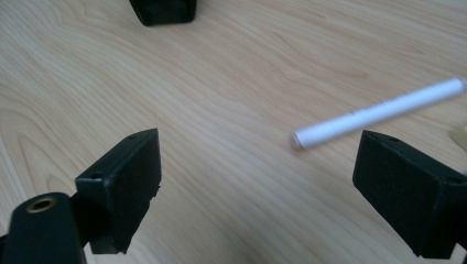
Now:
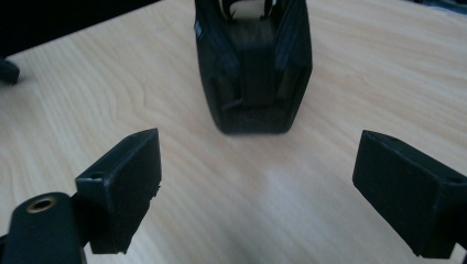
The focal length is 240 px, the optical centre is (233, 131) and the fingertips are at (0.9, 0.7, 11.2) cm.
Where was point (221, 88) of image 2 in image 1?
out of view
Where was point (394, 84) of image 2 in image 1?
out of view
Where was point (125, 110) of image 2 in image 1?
[68, 18]
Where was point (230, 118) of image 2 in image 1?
[149, 13]
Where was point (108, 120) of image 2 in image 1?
[56, 25]
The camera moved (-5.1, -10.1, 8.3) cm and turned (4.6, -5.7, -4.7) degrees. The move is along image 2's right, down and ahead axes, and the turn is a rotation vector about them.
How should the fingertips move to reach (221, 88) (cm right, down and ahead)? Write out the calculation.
Same point in image 1: out of view, so can't triangulate
Estimated depth: about 14.9 cm
Right of the camera = (x - centre x) * depth / focal length = (221 - 233) * 14.9 / 240 = -0.7 cm
Down from the camera = (y - centre y) * depth / focal length = (88 - 131) * 14.9 / 240 = -2.7 cm
From the fingertips = (right, down, depth) - fingertips = (-0.7, -2.7, 14.9) - (0.9, 0.7, 11.2) = (-1.6, -3.4, 3.7) cm
Is that point where the fingertips would close? no
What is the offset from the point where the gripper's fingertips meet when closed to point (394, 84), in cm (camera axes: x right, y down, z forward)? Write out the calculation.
Same point in image 1: out of view, so can't triangulate
Estimated depth: about 21.6 cm
Right of the camera: about 14.7 cm
Down from the camera: about -4.3 cm
From the fingertips = (right, down, depth) - fingertips = (14.7, -4.3, 21.6) - (0.9, 0.7, 11.2) = (13.8, -5.0, 10.4) cm
Is that point where the fingertips would close? no
